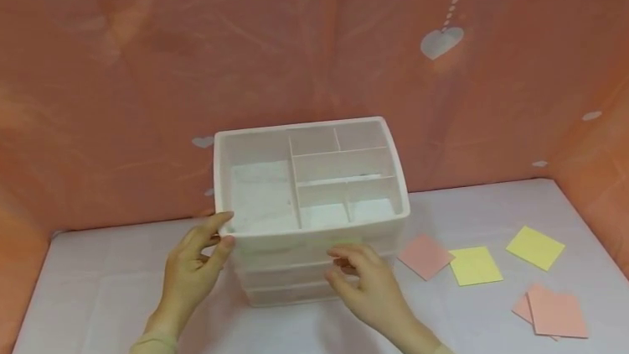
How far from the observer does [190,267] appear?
44.1cm

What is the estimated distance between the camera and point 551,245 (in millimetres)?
684

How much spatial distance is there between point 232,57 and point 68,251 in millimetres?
520

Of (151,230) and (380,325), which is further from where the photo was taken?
(151,230)

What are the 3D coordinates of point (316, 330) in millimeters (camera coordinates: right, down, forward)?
(3, 266, 590)

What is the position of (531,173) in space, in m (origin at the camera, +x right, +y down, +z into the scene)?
(0.432, -0.007, 0.793)

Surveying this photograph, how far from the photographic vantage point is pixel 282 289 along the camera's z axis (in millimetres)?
610

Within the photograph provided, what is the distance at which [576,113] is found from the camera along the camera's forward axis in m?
0.67

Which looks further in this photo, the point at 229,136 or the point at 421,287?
the point at 421,287

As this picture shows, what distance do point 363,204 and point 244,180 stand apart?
17.2cm

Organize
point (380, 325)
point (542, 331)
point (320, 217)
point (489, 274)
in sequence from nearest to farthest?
point (380, 325)
point (320, 217)
point (542, 331)
point (489, 274)

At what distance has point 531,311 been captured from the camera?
59.9 centimetres

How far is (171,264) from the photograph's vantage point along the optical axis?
45.7 cm

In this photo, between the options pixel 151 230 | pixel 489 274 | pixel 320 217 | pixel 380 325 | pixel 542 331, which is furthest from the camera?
pixel 151 230

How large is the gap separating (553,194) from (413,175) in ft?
0.97

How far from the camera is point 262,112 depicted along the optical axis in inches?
21.93

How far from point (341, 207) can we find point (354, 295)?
134mm

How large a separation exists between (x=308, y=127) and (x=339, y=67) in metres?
0.09

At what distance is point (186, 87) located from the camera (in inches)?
20.06

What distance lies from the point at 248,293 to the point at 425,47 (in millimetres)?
463

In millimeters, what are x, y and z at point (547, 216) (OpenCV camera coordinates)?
(438, 83, 738)

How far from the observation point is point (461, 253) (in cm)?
68.6

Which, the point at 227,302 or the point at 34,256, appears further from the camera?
the point at 34,256
